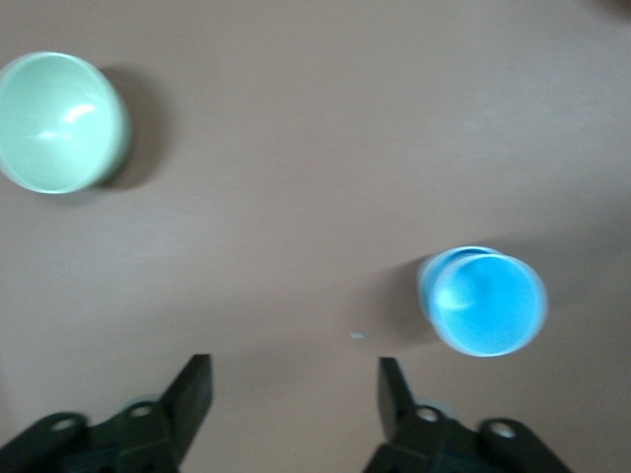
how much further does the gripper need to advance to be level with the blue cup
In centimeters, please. 19.0
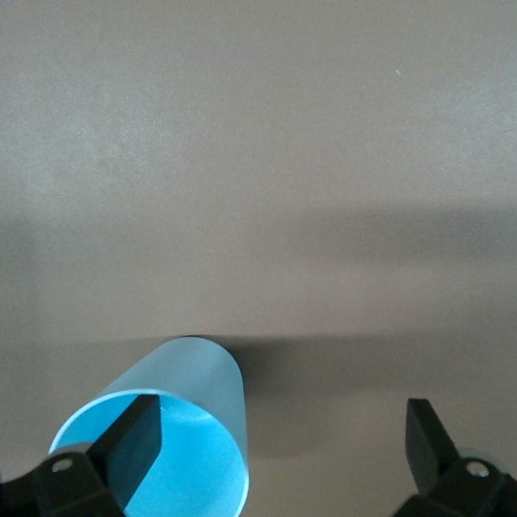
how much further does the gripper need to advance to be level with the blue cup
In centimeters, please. 3.5
